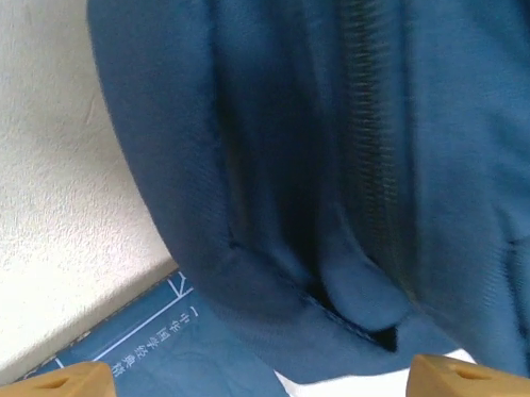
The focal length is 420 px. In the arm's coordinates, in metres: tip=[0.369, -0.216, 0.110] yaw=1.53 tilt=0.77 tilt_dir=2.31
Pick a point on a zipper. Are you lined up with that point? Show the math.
Zipper: at (377, 172)
Spot straight below the gripper: (138, 320)
Offset right in the image ≈ 0.007 m
Offset up in the image ≈ 0.043 m
Image right, in the arm's axes = (cos(yaw), sin(yaw)) = (cos(1.53), sin(1.53)) = (0.041, 0.999)
Image up, in the arm's axes = (-sin(yaw), cos(yaw)) = (-0.999, 0.041)
Move = offset right * image right + offset up * image up = 0.007 * (0.041, 0.999) + 0.043 * (-0.999, 0.041) = (-0.043, 0.009) m
Target = tip + move = (0.369, -0.216) + (-0.043, 0.009) = (0.326, -0.207) m
Length of the move = sqrt((-0.043)^2 + 0.009^2) = 0.044 m
Lined up (within 0.02 m)? 0.044 >= 0.02, so no
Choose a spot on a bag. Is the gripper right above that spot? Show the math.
Bag: at (360, 149)
Spot straight below the gripper: (138, 320)
Offset right in the image ≈ 0.003 m
Offset up in the image ≈ 0.047 m
Image right, in the arm's axes = (cos(yaw), sin(yaw)) = (cos(1.53), sin(1.53)) = (0.041, 0.999)
Image up, in the arm's axes = (-sin(yaw), cos(yaw)) = (-0.999, 0.041)
Move = offset right * image right + offset up * image up = 0.003 * (0.041, 0.999) + 0.047 * (-0.999, 0.041) = (-0.047, 0.005) m
Target = tip + move = (0.369, -0.216) + (-0.047, 0.005) = (0.322, -0.211) m
Length of the move = sqrt((-0.047)^2 + 0.005^2) = 0.047 m
Lined up (within 0.02 m)? 0.047 >= 0.02, so no
